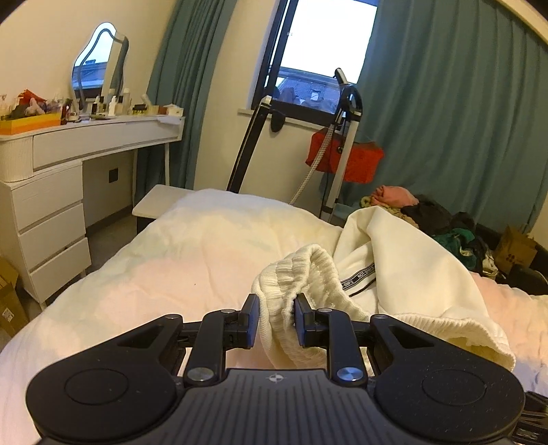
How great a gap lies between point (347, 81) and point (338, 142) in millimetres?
284

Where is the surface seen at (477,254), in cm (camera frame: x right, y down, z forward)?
(105.7, 7.8, 103.3)

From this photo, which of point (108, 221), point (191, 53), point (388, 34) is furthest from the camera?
point (108, 221)

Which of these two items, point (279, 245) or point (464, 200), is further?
point (464, 200)

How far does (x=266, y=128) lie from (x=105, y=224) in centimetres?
131.0

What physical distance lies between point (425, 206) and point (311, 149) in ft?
2.348

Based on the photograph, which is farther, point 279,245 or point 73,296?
point 279,245

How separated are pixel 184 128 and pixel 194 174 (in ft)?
1.128

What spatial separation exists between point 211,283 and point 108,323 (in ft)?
0.488

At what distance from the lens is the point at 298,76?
1.529m

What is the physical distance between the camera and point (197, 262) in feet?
1.197

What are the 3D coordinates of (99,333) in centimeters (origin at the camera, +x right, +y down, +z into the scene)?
(-18.4, 9.8, 20.7)

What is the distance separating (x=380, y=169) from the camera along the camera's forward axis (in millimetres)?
1459

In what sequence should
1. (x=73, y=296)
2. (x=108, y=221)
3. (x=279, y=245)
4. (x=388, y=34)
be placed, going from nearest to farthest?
(x=73, y=296)
(x=279, y=245)
(x=388, y=34)
(x=108, y=221)

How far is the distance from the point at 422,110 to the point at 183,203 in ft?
4.919

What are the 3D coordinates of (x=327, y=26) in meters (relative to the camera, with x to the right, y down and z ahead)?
(0.364, -1.503, 1.302)

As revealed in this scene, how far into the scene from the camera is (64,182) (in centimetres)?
73.3

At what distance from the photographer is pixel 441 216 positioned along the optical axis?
3.903 ft

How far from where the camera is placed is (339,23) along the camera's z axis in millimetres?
1272

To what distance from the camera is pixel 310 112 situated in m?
1.528

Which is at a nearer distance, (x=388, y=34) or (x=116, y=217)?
(x=388, y=34)

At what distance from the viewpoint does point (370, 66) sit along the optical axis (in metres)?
1.180

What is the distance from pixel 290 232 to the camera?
1.687 feet
